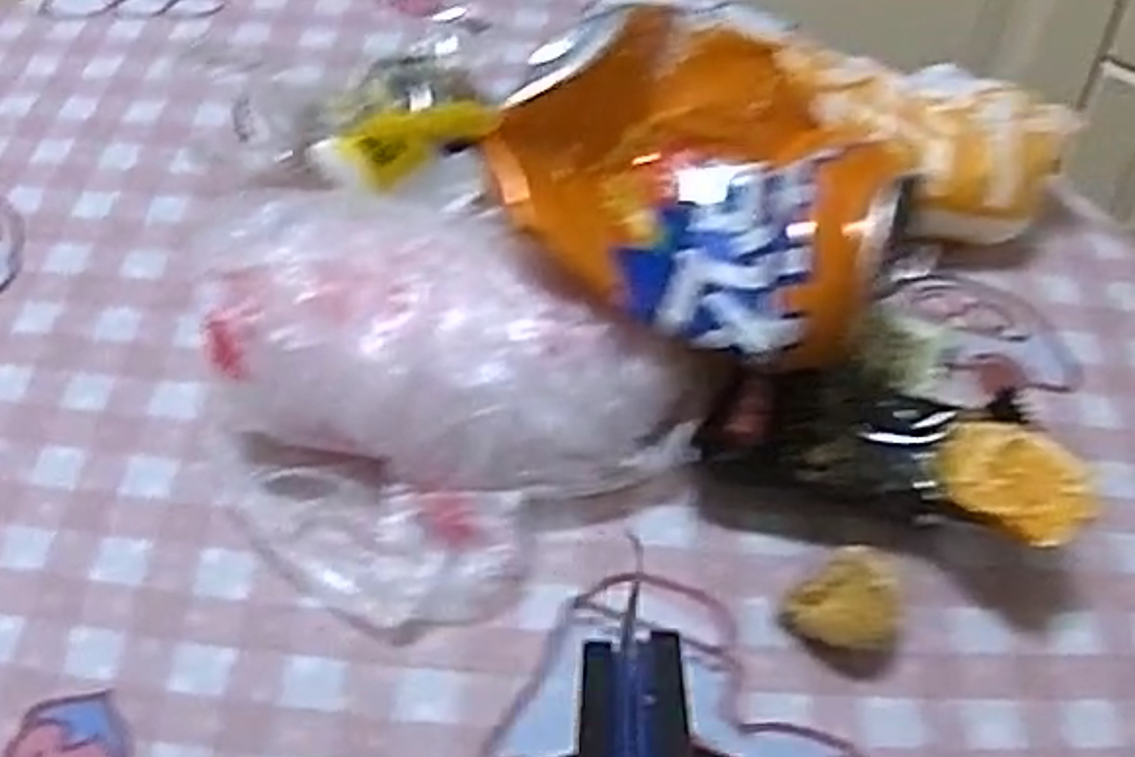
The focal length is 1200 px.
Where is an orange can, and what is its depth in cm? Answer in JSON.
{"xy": [675, 172], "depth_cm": 28.7}
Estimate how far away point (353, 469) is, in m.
0.260
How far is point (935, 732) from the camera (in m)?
0.241
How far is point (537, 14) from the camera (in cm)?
42.3
